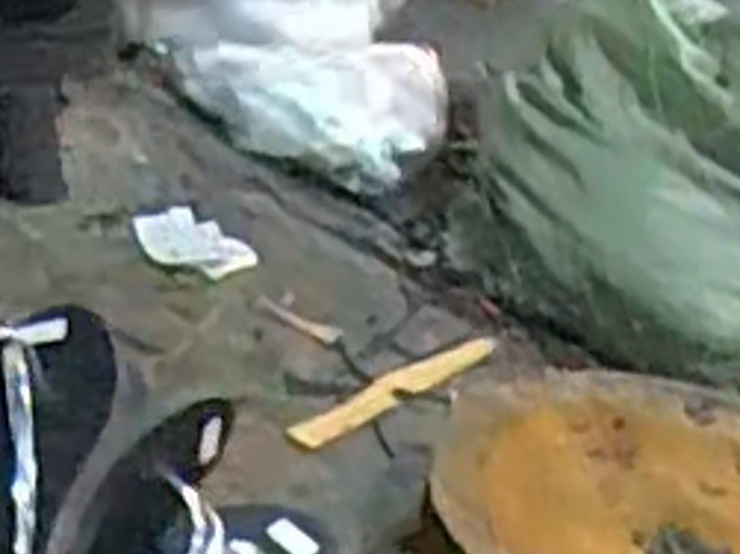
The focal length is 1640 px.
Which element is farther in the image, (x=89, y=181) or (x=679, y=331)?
(x=89, y=181)

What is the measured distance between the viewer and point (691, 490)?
1097 mm

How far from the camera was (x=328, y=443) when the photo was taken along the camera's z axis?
1255mm

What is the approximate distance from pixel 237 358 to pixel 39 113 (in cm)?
33.8

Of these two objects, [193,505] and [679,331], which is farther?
[679,331]

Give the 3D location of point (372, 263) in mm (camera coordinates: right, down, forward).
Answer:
(3, -12, 1569)

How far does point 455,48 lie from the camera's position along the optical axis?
7.905 ft

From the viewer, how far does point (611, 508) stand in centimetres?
107.0

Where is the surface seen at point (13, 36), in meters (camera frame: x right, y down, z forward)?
(-0.388, -0.261, 1.843)

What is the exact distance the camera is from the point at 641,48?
1582mm

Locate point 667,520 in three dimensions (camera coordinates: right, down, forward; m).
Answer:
(0.195, 0.160, 1.064)

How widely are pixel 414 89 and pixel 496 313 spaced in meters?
0.469

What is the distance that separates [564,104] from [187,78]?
0.391 m

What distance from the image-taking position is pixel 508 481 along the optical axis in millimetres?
1085

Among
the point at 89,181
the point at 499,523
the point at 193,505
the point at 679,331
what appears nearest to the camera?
the point at 193,505

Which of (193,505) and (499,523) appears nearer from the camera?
(193,505)

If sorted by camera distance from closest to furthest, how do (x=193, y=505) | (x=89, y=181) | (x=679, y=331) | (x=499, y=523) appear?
(x=193, y=505), (x=499, y=523), (x=679, y=331), (x=89, y=181)

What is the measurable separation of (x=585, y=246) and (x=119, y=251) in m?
0.410

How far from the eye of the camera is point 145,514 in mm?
753

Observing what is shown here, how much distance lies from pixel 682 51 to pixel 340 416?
533 mm

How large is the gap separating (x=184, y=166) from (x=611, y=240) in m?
0.464

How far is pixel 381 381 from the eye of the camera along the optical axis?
131.4cm

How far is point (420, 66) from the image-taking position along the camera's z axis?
76.20 inches
